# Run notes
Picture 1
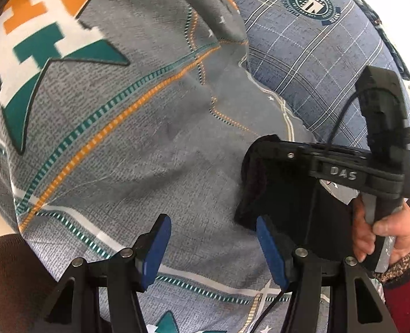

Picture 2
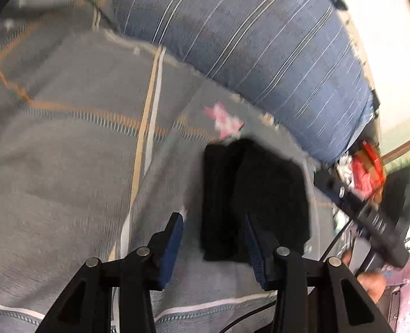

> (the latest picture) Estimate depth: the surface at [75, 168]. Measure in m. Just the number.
0.128
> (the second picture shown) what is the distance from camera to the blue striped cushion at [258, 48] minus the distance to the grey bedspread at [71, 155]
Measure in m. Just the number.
0.205
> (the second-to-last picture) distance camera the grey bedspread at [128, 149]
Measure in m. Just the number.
0.101
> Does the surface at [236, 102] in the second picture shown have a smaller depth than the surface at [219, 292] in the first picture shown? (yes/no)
no
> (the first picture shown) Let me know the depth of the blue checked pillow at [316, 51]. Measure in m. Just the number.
0.315
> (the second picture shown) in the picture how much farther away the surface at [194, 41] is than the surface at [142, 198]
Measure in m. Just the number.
0.163
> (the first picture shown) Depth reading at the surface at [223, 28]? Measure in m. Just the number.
0.184
